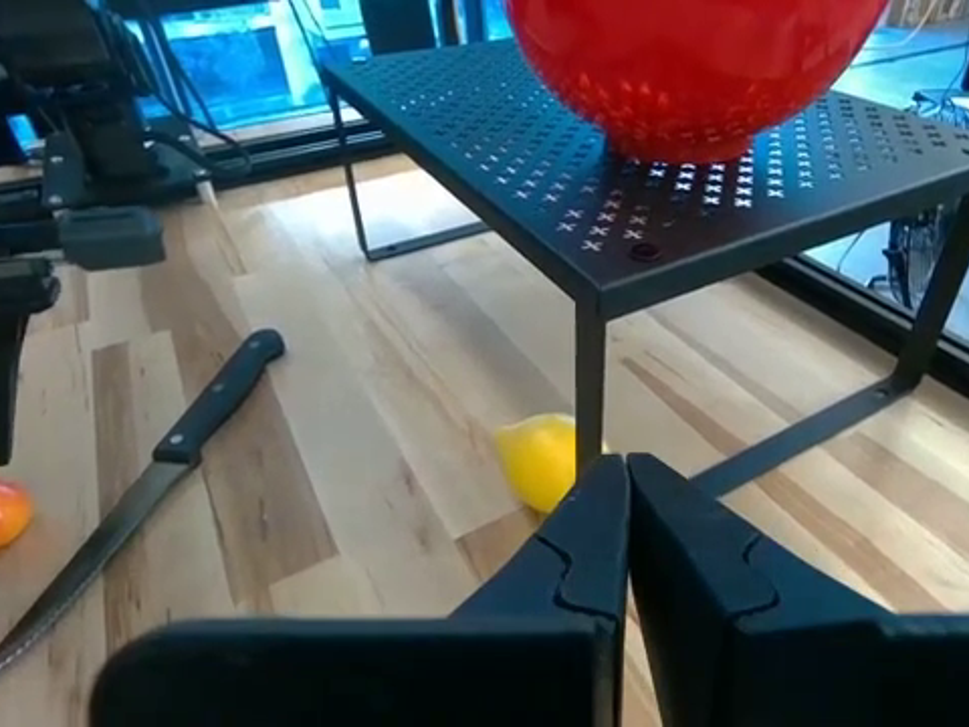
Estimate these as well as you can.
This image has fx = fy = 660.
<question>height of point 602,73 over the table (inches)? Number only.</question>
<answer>7.0</answer>
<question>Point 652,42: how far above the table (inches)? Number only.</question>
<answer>7.5</answer>
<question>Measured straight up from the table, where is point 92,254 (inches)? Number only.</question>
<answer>4.6</answer>
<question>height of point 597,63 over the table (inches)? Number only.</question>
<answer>7.2</answer>
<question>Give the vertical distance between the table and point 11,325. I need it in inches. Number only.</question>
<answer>3.7</answer>
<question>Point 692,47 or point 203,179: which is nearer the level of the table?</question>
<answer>point 203,179</answer>
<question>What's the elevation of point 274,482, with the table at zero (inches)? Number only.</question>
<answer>0.0</answer>
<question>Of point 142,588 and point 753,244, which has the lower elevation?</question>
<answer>point 142,588</answer>
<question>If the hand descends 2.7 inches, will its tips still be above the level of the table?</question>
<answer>yes</answer>
